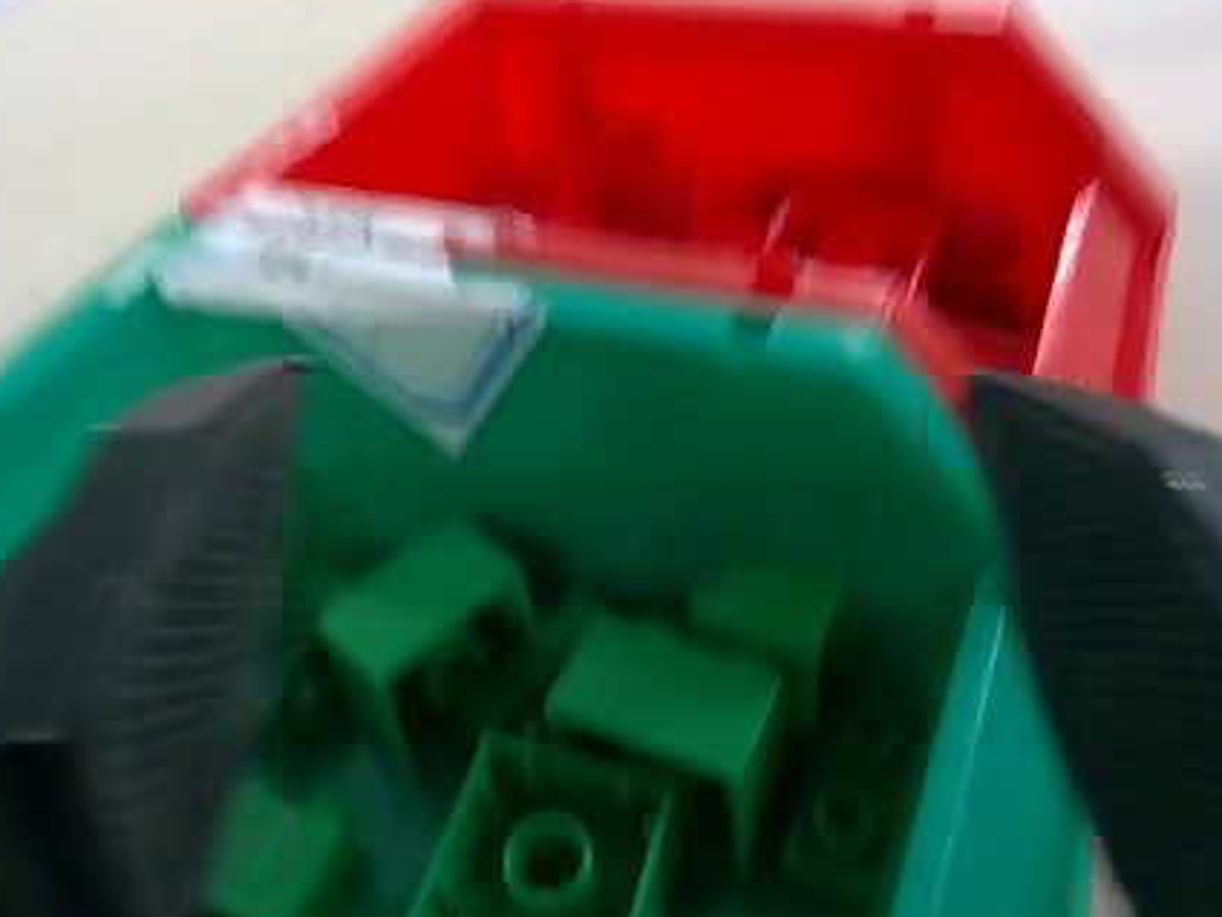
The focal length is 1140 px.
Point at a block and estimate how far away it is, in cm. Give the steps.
Pixel: (696, 710)
Endpoints: (585, 637), (770, 780)
Apparent span = sqrt((770 - 585)**2 + (780 - 637)**2) = 234 px
Real span ~ 3.8 cm
Depth = focal length * real span / apparent span = 1140 * 3.8 / 234 = 18.5 cm
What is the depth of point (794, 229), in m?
0.278
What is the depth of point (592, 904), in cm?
17.1
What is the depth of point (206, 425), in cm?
8.4
